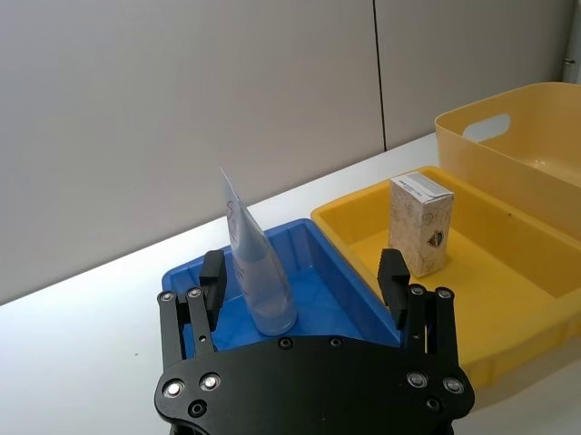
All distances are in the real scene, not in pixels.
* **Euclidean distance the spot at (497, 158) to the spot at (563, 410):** 231mm
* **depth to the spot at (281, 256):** 423mm
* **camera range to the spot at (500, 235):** 377mm
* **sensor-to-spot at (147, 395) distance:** 337mm
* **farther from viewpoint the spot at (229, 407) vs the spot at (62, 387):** The spot at (62, 387)
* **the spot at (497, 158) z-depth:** 367mm
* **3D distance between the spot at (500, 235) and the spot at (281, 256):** 240mm
